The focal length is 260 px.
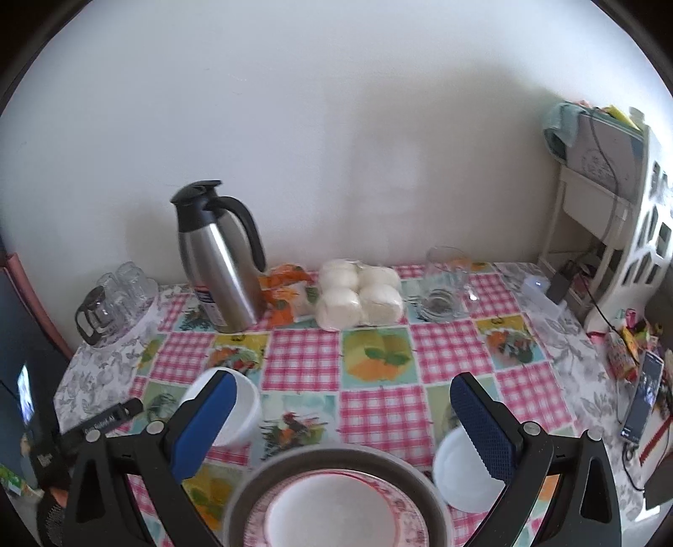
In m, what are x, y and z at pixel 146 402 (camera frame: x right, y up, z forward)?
(-0.351, -0.190, 0.340)

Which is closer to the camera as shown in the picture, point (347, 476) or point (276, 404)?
point (347, 476)

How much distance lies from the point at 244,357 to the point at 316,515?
29.2cm

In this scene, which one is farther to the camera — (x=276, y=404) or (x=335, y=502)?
(x=276, y=404)

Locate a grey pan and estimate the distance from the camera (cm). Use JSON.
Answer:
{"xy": [337, 463], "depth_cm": 23.9}

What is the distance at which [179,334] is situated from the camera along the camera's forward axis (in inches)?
18.28

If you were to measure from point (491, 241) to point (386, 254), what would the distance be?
281 millimetres

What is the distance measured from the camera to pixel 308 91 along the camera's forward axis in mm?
366

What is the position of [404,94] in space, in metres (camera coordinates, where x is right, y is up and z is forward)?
(0.120, 0.383, 0.368)

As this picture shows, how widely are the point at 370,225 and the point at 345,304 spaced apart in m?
0.232

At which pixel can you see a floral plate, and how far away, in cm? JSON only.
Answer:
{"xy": [396, 492], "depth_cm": 20.2}

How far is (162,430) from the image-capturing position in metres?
0.061

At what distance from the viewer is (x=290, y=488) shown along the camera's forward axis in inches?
7.17

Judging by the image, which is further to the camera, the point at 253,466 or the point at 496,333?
the point at 496,333

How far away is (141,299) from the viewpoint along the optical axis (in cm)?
51.5

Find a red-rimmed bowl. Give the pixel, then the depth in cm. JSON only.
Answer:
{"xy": [337, 513], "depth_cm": 18.4}

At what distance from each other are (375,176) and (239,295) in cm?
34.9

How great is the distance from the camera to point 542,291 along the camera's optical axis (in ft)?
1.410

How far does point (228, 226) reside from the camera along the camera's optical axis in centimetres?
38.1

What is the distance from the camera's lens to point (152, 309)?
20.54 inches
